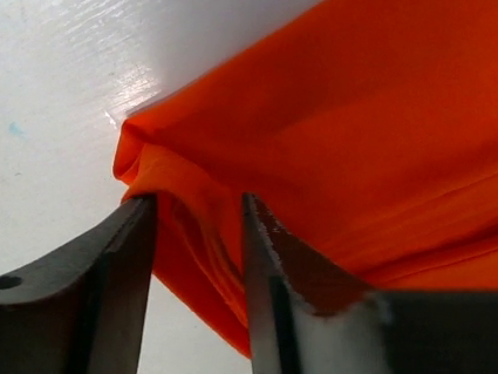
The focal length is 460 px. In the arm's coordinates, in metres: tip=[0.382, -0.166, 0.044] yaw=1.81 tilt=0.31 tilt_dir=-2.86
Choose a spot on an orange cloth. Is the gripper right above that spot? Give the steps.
Orange cloth: pixel (409, 124)
Where the gripper would land: (198, 191)
Error right in the picture ~ 0.072 m
Error up in the picture ~ 0.016 m
Picture right, in the arm's axes = (cos(yaw), sin(yaw)) = (cos(1.81), sin(1.81)) = (-0.237, 0.972)
Picture up, in the arm's axes = (-sin(yaw), cos(yaw)) = (-0.972, -0.237)
Move = error right * picture right + error up * picture up = 0.072 * (-0.237, 0.972) + 0.016 * (-0.972, -0.237) = (-0.033, 0.066) m
Goal = tip + move = (0.382, -0.166) + (-0.033, 0.066) = (0.349, -0.100) m
Distance to move = sqrt((-0.033)**2 + 0.066**2) = 0.074 m
Lined up (within 0.02 m)? 0.074 >= 0.02, so no
